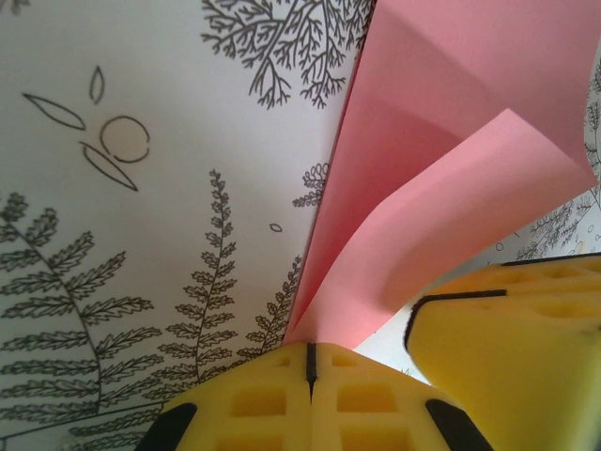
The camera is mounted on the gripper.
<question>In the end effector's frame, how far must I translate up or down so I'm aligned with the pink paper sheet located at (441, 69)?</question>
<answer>0.067 meters up.</answer>
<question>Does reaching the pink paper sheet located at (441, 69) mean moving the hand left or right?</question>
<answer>Right.</answer>
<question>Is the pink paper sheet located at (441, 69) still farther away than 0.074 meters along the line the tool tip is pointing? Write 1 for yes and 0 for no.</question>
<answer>0</answer>
